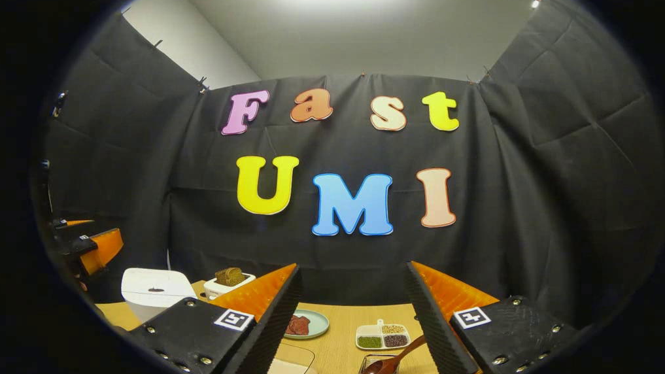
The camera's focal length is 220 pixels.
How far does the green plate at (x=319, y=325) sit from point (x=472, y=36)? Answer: 284.6 centimeters.
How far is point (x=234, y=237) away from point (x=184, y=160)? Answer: 59.5 centimeters.
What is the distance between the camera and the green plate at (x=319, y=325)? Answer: 54.4 centimeters.
